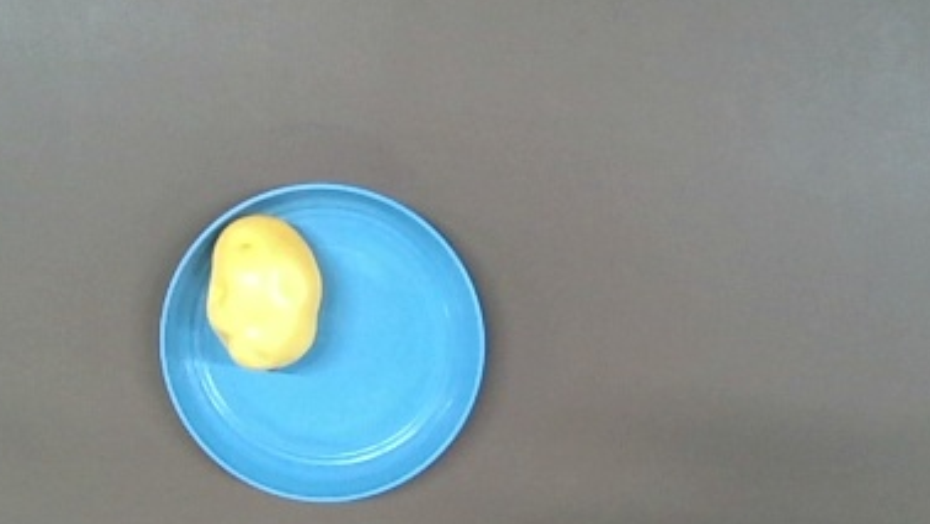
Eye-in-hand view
(1) To move the yellow potato toward the middle of the image, do I slide it right or left?
Solution: right
(2) The left gripper takes the yellow potato and the right gripper takes the blue plate located at (x=350, y=421), both held across their width. Which gripper is opened further, left arm or right arm?
Solution: right arm
(3) Turning the camera which way, left or right, would succeed in moving the yellow potato toward the centre of the frame?
Solution: left
(4) Would a photo of the blue plate located at (x=350, y=421) taken from the same distance as one of the yellow potato show it larger?
Solution: yes
